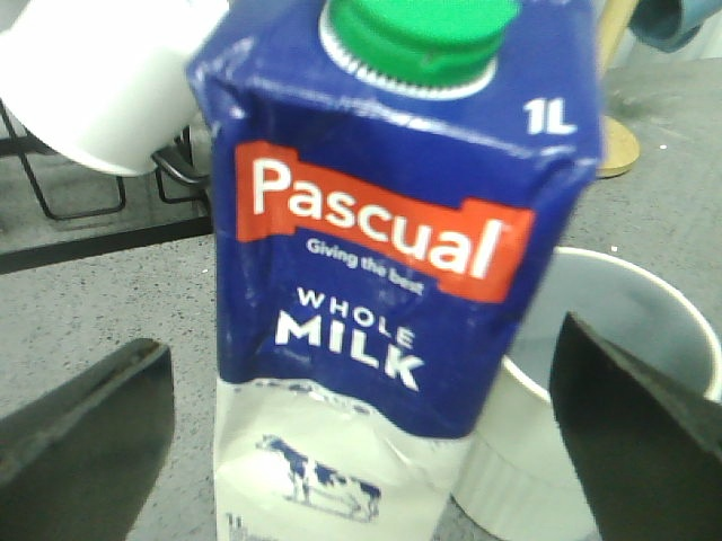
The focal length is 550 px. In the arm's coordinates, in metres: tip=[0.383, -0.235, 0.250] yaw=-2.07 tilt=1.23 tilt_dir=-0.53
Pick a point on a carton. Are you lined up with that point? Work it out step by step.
Carton: pixel (385, 281)
Going straight down, the gripper lands at: (335, 516)
Gap right in the picture ≈ 0.001 m
Gap up in the picture ≈ 0.007 m
Picture right, in the arm's axes = (cos(yaw), sin(yaw)) = (cos(-2.07), sin(-2.07)) = (-0.479, -0.878)
Picture up, in the arm's axes = (-sin(yaw), cos(yaw)) = (0.878, -0.479)
Move = gap right · picture right + gap up · picture up = 0.001 · (-0.479, -0.878) + 0.007 · (0.878, -0.479) = (0.006, -0.004) m
Goal = tip + move = (0.383, -0.235) + (0.006, -0.004) = (0.389, -0.239) m
Distance to move = √(0.006² + (-0.004)²) = 0.007 m
Lined up (within 0.02 m)? 0.007 < 0.02, so yes
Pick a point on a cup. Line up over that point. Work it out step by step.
Cup: pixel (521, 462)
Going straight down, the gripper lands at: (335, 516)
Gap right in the picture ≈ 0.065 m
Gap up in the picture ≈ 0.032 m
Picture right, in the arm's axes = (cos(yaw), sin(yaw)) = (cos(-2.07), sin(-2.07)) = (-0.479, -0.878)
Picture up, in the arm's axes = (-sin(yaw), cos(yaw)) = (0.878, -0.479)
Move = gap right · picture right + gap up · picture up = 0.065 · (-0.479, -0.878) + 0.032 · (0.878, -0.479) = (-0.003, -0.072) m
Goal = tip + move = (0.383, -0.235) + (-0.003, -0.072) = (0.380, -0.307) m
Distance to move = √((-0.003)² + (-0.072)²) = 0.072 m
Lined up before the move (within 0.02 m)? 0.072 ≥ 0.02, so no
